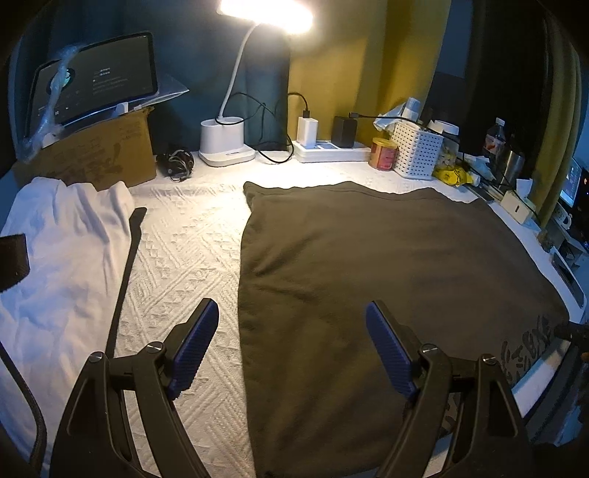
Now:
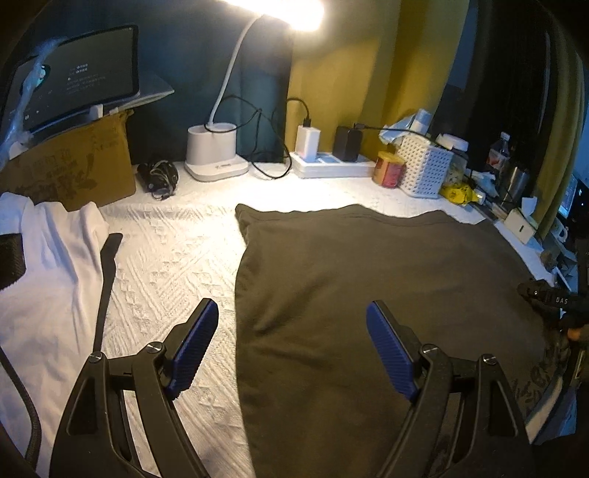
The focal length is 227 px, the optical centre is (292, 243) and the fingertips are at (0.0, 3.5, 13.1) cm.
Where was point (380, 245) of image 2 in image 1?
[370, 213]
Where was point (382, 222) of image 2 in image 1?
[374, 196]
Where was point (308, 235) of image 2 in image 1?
[306, 205]
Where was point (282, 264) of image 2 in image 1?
[281, 224]
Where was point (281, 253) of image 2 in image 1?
[280, 216]
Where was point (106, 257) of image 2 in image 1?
[134, 224]
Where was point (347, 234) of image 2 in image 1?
[341, 204]
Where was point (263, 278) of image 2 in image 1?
[265, 235]
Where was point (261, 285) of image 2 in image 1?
[263, 240]
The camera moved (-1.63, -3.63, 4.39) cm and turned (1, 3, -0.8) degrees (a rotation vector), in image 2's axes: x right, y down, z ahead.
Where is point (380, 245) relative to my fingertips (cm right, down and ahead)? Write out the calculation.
In image 1: (370, 213)
Lens distortion: small
Corrected for the turn = (370, 213) rotated by (-1, -3, 0.8) degrees = (357, 218)
Shift in y = 218 - 245 = -27 px
Pixels from centre = 218 - 243 = -25 px
Depth = (focal length * move down - pixels from centre * move ahead) / shift = (227 * (-3.63) - (-25) * 4.39) / (-27) = (-824.01 - (-109.75)) / (-27) = -714.26 / (-27) = 26.5 cm
Right of the camera ≈ 10.7 cm
Down from the camera ≈ 0.2 cm
From the fingertips = (right, down, depth) - fingertips = (10.7, 0.2, 26.5) - (0.0, 3.5, 13.1) = (10.7, -3.3, 13.4) cm
Between the fingers? no
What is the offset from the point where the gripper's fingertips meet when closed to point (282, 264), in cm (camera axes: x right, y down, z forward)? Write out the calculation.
In image 1: (281, 224)
Lens distortion: small
Corrected for the turn = (281, 224) rotated by (-1, -3, 0.8) degrees = (269, 228)
Shift in y = 228 - 264 = -36 px
Pixels from centre = 228 - 243 = -15 px
Depth = (focal length * move down - pixels from centre * move ahead) / shift = (227 * (-3.63) - (-15) * 4.39) / (-36) = (-824.01 - (-65.85)) / (-36) = -758.16 / (-36) = 21.1 cm
Right of the camera = (x - centre x) * depth / focal length = (282 - 292) * 21.1 / 227 = -0.9 cm
Down from the camera = (y - centre y) * depth / focal length = (264 - 243) * 21.1 / 227 = 2.0 cm
From the fingertips = (right, down, depth) - fingertips = (-0.9, 2.0, 21.1) - (0.0, 3.5, 13.1) = (-0.9, -1.5, 8.0) cm
Between the fingers? no
